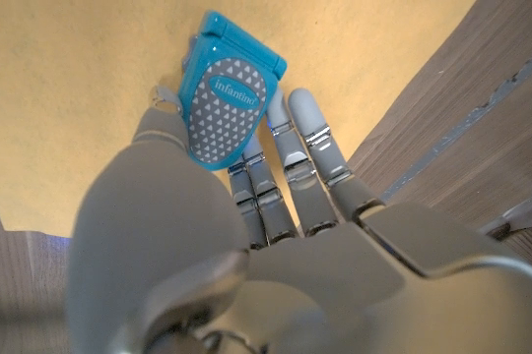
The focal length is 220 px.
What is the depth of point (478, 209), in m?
0.32
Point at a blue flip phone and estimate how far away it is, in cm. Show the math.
Location: (235, 69)
Opposite edges: (184, 76), (262, 115)
Span in the image = sqrt((262 - 184)**2 + (115 - 76)**2) = 87 px
Actual span ~ 4.5 cm
Depth = focal length * actual span / span in the image = 220 * 4.5 / 87 = 11.4 cm
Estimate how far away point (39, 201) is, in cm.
18.5
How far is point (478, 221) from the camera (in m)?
0.35
